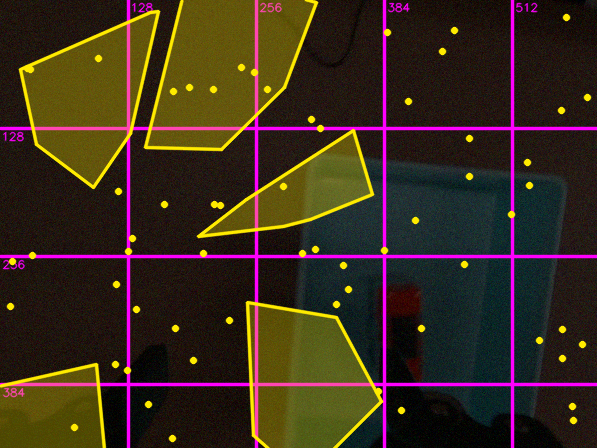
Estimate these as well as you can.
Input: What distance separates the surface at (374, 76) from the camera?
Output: 419 mm.
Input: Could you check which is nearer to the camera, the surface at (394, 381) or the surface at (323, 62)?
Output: The surface at (394, 381).
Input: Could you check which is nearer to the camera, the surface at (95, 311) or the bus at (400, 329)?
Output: The bus at (400, 329).
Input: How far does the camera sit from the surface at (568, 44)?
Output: 418 mm.
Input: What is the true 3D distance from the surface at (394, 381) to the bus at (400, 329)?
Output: 271 mm.
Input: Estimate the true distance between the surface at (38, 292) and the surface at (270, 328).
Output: 285 mm.
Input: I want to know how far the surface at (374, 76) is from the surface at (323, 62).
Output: 62 mm.
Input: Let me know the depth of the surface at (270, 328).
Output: 443 mm.
